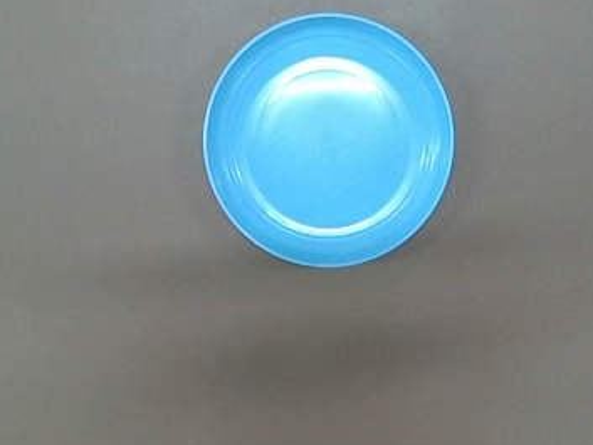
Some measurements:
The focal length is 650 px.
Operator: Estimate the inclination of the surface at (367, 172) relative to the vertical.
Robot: About 87°.
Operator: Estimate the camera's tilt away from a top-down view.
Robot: About 9°.
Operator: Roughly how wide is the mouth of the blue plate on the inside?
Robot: About 18 centimetres.
